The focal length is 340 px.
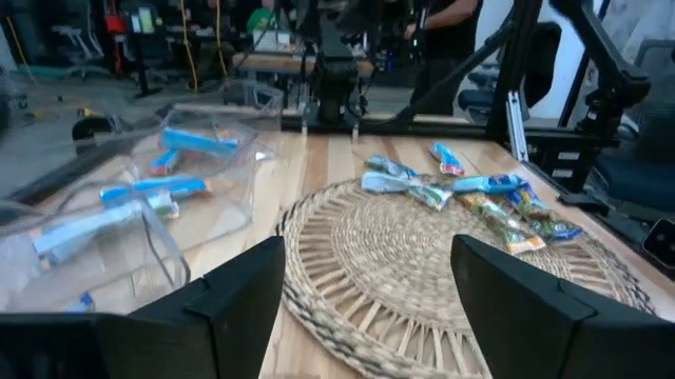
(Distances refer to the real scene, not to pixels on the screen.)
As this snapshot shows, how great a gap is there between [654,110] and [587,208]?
1684mm

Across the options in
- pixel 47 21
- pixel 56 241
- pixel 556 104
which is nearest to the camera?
pixel 56 241

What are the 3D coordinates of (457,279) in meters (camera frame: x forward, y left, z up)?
(0.102, -0.035, -0.026)

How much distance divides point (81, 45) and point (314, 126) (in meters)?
5.547

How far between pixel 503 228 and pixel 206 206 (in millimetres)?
362

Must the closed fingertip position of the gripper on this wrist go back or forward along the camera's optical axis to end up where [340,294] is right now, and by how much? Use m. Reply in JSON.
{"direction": "forward", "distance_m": 0.194}

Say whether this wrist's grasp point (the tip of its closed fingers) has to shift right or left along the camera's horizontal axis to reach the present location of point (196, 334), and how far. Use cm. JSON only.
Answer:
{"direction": "left", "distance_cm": 3.3}

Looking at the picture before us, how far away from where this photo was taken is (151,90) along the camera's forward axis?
428.5 cm

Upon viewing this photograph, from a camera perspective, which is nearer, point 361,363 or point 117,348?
point 117,348

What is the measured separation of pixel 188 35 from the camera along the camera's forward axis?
378.8 cm

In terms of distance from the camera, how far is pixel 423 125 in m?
0.752

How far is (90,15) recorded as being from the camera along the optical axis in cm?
442.9

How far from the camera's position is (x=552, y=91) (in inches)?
118.97

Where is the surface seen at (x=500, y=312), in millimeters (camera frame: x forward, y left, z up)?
(79, -38, -28)

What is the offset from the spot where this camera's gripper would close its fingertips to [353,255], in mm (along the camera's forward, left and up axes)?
(244, -5, -46)

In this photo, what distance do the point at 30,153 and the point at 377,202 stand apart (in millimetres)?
3191

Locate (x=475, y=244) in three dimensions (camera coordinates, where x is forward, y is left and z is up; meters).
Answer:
(0.096, -0.038, -0.015)

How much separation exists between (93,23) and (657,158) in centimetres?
595.8

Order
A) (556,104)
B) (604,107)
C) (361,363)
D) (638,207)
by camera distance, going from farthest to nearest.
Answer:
(556,104), (638,207), (604,107), (361,363)

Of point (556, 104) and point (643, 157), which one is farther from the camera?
point (556, 104)

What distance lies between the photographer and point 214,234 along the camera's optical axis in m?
0.381

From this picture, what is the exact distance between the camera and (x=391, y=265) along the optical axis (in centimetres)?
34.3

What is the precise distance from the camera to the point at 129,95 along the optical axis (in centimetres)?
404.9

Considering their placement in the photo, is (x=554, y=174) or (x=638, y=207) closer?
(x=554, y=174)

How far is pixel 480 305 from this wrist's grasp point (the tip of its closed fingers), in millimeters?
36

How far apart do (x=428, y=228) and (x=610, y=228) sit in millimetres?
242

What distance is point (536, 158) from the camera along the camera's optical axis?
29.95 inches
